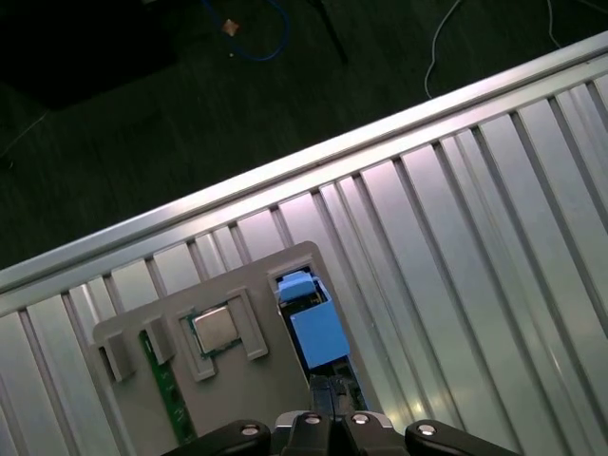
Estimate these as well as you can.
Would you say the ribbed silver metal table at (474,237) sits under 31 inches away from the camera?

Yep.

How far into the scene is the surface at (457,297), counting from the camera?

I'd say 13.1 inches.

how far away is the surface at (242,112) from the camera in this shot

Roughly 44.7 inches.

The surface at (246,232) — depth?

Estimated at 13.1 inches.

